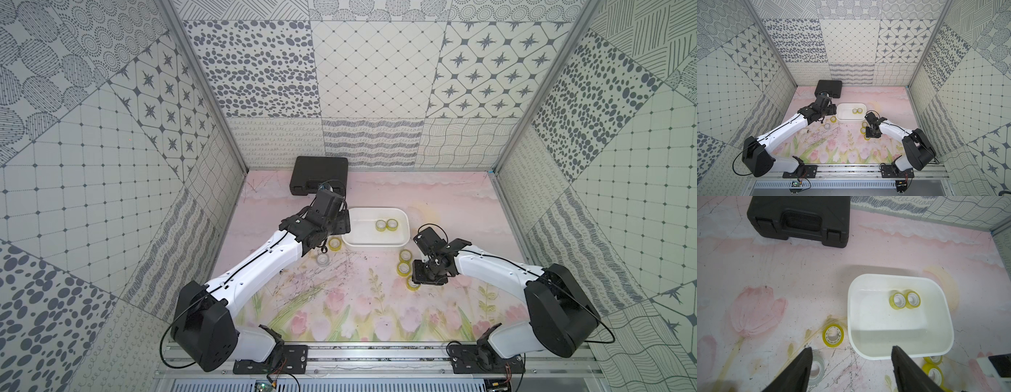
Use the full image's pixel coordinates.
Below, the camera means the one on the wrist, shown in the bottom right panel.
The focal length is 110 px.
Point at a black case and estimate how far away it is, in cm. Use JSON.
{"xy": [798, 221], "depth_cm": 28.3}
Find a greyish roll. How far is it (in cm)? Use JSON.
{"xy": [822, 367], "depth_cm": 22.6}
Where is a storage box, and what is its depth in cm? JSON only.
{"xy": [884, 325], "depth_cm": 28.9}
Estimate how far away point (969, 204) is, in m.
0.417
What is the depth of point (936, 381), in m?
0.265
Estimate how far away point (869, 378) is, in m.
0.252
